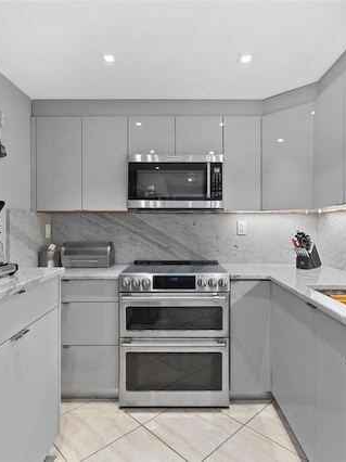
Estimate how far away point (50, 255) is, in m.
2.484
